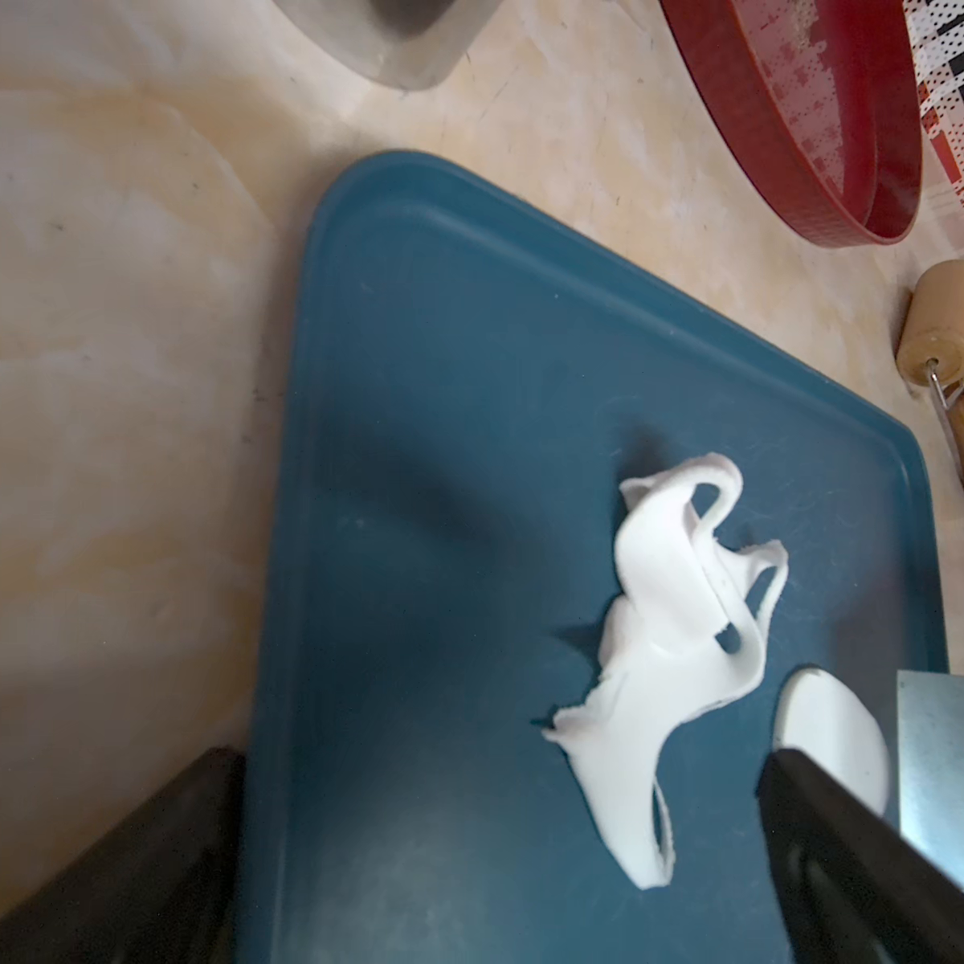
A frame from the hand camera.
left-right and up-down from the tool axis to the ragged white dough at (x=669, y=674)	right 5.0 centimetres and down 3.2 centimetres
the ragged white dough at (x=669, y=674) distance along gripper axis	5.4 centimetres
